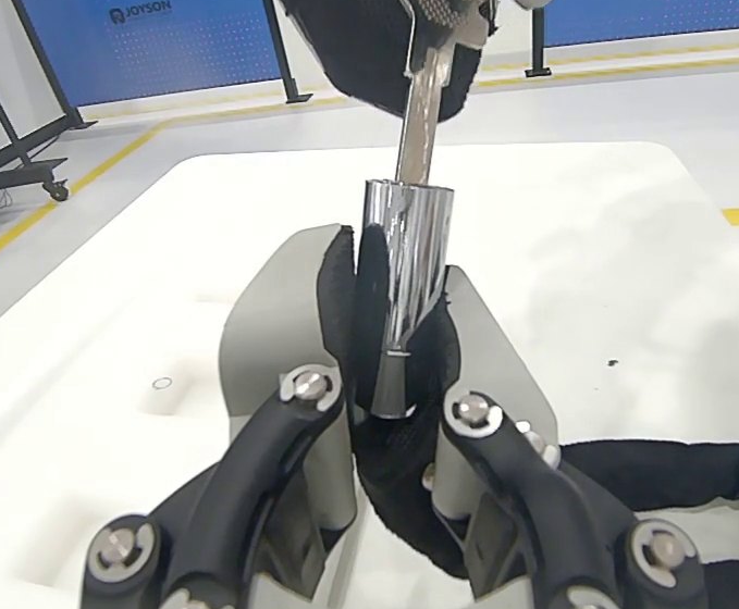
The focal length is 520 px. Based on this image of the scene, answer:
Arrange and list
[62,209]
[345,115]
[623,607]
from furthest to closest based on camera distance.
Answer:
[345,115] → [62,209] → [623,607]

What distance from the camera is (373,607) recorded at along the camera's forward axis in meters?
0.220

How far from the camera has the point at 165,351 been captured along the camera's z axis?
1.064 ft

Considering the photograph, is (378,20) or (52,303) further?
(52,303)

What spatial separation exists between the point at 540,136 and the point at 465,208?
6.065 ft

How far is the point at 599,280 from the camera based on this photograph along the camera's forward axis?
1.245 feet

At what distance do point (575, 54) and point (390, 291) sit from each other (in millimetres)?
3229

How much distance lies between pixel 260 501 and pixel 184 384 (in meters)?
0.241

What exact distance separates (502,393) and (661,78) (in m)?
2.991

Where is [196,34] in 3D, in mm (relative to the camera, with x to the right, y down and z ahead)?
(-994, -1549, 2930)

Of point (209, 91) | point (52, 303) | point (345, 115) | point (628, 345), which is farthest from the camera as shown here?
point (209, 91)

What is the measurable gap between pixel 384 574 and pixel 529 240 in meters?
0.295

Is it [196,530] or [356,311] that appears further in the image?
[356,311]

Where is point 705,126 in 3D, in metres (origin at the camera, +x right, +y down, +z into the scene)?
(1.329, -0.702, 1.932)

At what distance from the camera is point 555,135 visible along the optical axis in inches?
82.52

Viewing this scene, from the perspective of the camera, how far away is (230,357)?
0.102 metres

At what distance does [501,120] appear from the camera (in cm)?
235.1

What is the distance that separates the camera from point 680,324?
329mm

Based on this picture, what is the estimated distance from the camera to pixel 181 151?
2706 mm

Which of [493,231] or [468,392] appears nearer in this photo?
[468,392]

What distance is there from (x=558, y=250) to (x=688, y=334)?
125 mm

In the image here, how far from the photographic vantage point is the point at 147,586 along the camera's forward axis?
70 millimetres

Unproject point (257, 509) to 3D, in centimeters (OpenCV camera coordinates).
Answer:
(-1.6, 3.0, 7.7)
